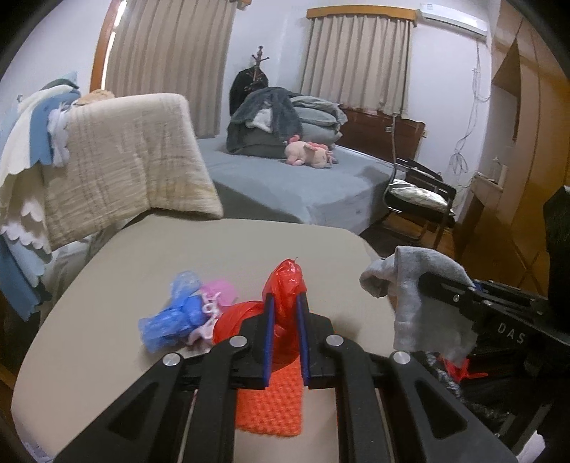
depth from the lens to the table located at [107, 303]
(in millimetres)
246 mm or so.
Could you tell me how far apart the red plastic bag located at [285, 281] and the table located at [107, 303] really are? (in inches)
About 12.2 in, straight-line.
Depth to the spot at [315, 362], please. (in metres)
Around 0.070 m.
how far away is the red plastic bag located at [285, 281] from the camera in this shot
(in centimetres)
The camera is 12.6 cm from the red plastic bag located at [285, 281].
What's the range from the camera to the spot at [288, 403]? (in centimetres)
It's roughly 17.8 cm from the lens.
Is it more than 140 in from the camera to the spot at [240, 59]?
No
